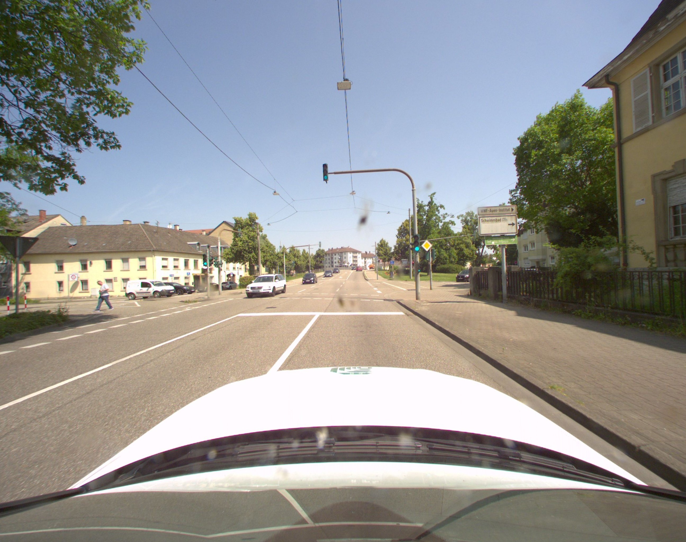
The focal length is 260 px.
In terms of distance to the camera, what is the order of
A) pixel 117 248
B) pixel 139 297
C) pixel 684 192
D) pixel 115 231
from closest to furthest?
1. pixel 684 192
2. pixel 139 297
3. pixel 117 248
4. pixel 115 231

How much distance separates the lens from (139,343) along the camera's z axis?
19.3 feet

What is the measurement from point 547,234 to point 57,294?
59380 mm

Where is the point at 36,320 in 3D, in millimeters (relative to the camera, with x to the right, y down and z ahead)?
(-9801, 1592, 8077)

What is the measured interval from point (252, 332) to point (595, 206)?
2234cm

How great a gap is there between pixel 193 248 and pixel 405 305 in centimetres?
4528

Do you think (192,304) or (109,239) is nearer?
(192,304)

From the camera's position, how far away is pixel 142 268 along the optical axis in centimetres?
3634

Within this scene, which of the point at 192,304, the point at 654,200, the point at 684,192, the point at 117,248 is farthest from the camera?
the point at 117,248

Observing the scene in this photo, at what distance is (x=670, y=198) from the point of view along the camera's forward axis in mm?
8402

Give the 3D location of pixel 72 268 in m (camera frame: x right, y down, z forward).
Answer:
(-39.45, -0.19, 36.73)

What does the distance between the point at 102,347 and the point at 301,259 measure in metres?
57.2

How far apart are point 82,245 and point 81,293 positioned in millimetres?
7001

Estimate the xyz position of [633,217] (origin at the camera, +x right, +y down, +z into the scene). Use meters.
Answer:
(10.44, -1.89, 9.38)

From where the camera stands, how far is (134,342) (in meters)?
5.90

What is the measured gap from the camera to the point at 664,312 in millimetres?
5378

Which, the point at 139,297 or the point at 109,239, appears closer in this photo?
the point at 139,297

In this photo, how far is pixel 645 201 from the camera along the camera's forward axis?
8959 mm

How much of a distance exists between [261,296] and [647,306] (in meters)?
17.6

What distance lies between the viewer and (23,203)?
19051mm

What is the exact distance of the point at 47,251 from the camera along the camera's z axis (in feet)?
121

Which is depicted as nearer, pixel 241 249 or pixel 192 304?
pixel 192 304

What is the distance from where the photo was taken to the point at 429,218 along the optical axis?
50.8 metres
